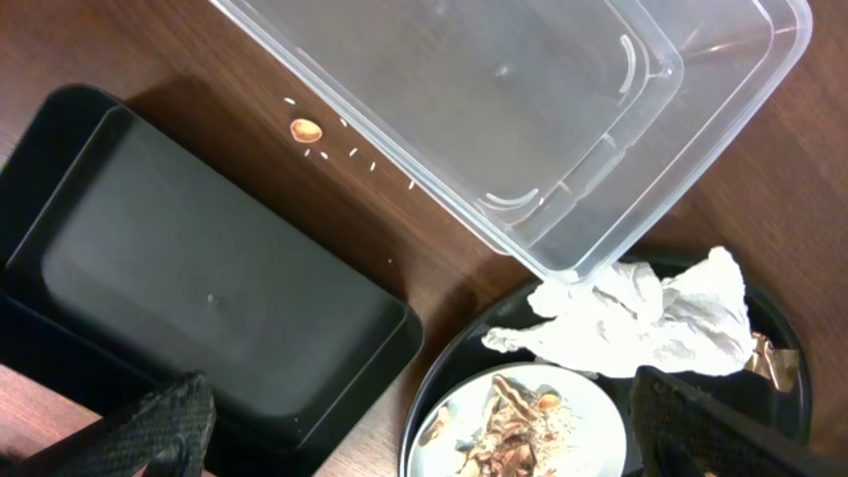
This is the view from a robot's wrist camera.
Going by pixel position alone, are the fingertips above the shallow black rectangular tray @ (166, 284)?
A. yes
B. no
B.

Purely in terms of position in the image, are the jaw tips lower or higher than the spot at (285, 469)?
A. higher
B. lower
A.

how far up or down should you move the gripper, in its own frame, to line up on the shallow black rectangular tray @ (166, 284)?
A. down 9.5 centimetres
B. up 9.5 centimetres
A.

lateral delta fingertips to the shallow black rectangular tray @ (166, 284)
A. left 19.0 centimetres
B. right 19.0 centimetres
A.

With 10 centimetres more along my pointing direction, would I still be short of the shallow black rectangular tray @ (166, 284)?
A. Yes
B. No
A.

